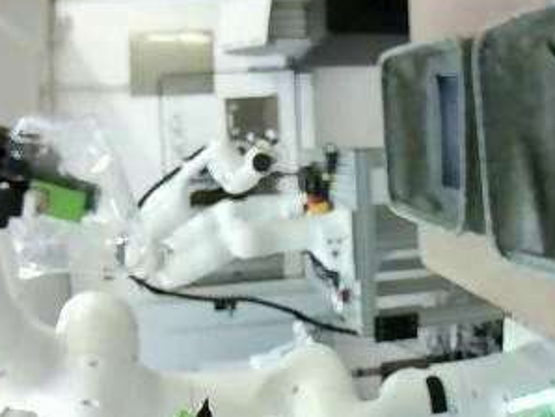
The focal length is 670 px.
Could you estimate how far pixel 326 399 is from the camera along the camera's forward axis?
0.876 meters

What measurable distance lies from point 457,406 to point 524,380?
110 millimetres

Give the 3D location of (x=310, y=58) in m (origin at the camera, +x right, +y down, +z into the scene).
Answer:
(0.135, -0.662, 2.967)

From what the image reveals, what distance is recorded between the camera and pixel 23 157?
447 mm

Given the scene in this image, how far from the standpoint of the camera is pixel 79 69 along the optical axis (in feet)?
19.245

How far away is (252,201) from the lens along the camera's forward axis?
2304mm

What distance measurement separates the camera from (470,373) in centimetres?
92.6

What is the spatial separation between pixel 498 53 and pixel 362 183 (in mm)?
1681

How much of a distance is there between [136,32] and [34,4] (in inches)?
41.03

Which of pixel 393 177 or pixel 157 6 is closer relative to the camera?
pixel 393 177

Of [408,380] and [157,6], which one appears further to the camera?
[157,6]

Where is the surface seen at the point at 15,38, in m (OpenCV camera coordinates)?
(-1.947, -1.250, 4.694)

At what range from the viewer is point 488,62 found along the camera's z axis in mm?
604

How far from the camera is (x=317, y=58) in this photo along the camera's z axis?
2.962 m

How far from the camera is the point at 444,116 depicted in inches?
36.57

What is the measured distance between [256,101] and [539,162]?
550.1 cm

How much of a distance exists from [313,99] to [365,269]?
4.152 metres

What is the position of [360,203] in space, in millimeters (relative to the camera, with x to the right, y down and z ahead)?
(273, -16, 2252)

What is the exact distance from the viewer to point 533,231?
1.999 ft

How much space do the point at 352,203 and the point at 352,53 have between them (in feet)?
2.731
